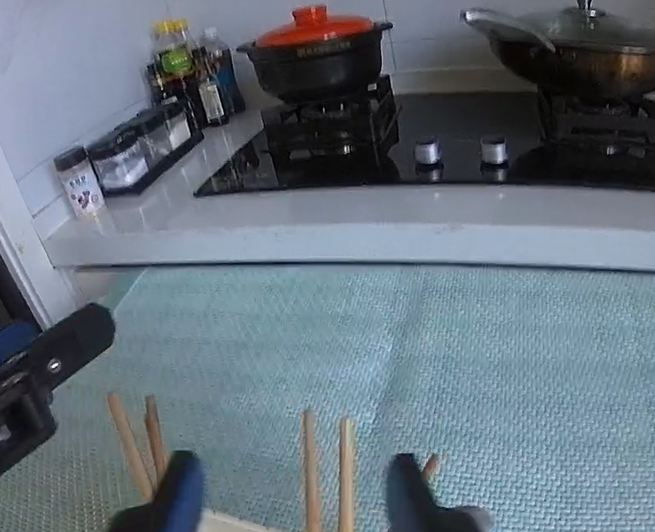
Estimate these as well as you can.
Range to the spot at (2,391)? Answer in a sentence. The estimated depth of the spot at (2,391) from the camera is 4.6 inches.
Range to the spot at (294,334)? Answer in a sentence. The estimated depth of the spot at (294,334) from the camera is 21.0 inches.
Range to the spot at (268,66)? Answer in a sentence. The estimated depth of the spot at (268,66) from the camera is 30.4 inches.
Range to the spot at (532,61)? Answer in a sentence. The estimated depth of the spot at (532,61) from the camera is 24.8 inches.
Range to the spot at (125,77)? Answer in a sentence. The estimated depth of the spot at (125,77) from the camera is 37.1 inches.
Range to the spot at (51,92)? Answer in a sentence. The estimated depth of the spot at (51,92) from the camera is 29.8 inches.
Distance of the spot at (191,325) from camera < 40 inches? Reply YES or NO. YES
